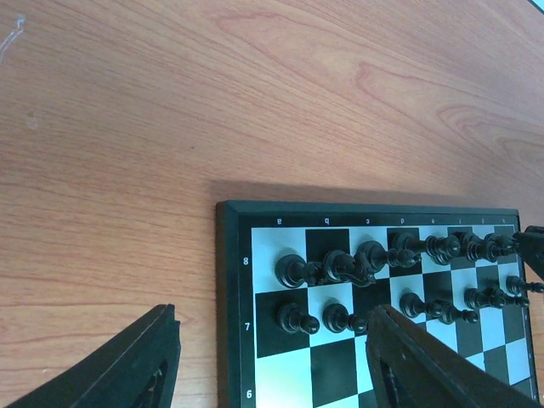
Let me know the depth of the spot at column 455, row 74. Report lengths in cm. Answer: 30.1 centimeters
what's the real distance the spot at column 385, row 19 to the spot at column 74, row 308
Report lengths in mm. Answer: 288 millimeters
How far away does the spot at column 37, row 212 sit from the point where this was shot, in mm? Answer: 140 millimeters
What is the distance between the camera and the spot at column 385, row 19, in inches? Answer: 10.3 inches
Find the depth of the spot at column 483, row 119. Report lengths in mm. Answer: 315 millimeters
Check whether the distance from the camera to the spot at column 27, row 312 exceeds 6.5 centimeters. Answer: Yes
